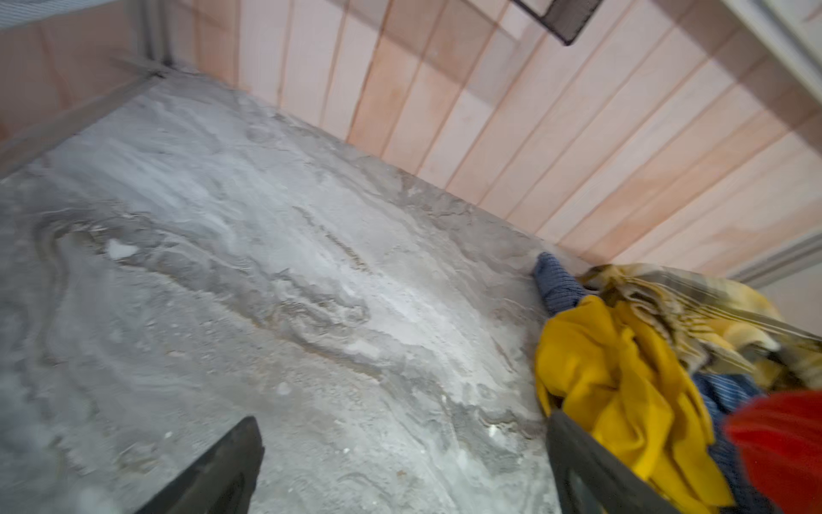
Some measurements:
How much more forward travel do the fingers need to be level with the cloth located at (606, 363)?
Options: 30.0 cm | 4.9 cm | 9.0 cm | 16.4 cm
16.4 cm

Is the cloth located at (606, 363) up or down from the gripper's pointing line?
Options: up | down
down

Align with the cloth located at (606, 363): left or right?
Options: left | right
right

